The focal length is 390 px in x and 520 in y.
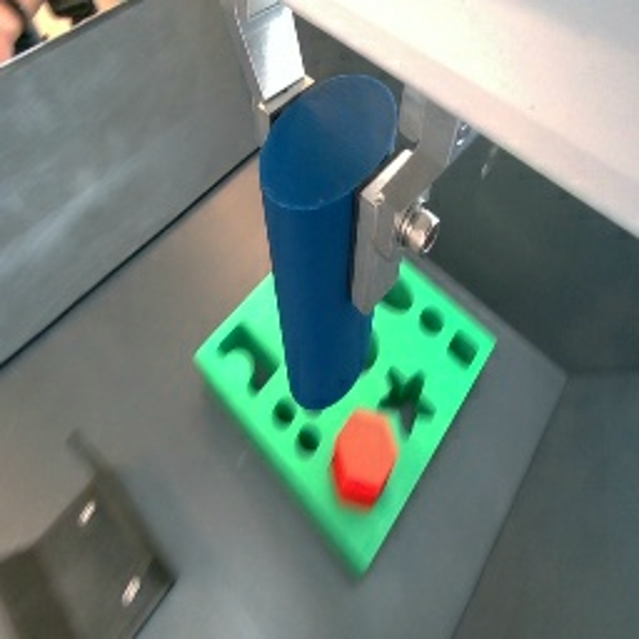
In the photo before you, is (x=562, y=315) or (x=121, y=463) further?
(x=562, y=315)

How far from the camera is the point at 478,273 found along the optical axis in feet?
1.601

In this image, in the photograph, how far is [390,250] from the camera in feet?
0.356

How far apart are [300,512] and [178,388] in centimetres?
17.5

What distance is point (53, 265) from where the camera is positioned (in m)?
0.476

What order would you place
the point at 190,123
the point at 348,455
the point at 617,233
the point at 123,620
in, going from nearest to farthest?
the point at 348,455 → the point at 123,620 → the point at 617,233 → the point at 190,123

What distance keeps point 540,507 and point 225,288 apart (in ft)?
1.293

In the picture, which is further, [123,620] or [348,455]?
[123,620]

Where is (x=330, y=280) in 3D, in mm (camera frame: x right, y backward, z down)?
(6, -129, -10)

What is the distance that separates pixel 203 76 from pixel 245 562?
499mm

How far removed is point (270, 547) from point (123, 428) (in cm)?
19.1

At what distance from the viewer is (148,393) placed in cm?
44.3

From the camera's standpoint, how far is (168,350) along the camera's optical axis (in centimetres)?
46.6

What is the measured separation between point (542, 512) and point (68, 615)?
0.440 metres

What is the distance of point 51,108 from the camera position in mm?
474

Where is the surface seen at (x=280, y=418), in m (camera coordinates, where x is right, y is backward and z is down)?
(-0.033, -0.407, 0.077)

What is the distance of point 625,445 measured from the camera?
1.173 feet

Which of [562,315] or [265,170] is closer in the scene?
[265,170]

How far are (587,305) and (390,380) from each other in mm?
221

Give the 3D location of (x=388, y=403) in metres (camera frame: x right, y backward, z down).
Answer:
(0.085, -0.437, 0.070)

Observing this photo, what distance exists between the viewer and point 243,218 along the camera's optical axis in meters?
0.557

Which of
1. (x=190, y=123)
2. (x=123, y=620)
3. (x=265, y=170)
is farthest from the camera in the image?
(x=190, y=123)

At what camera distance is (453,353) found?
1.461 ft
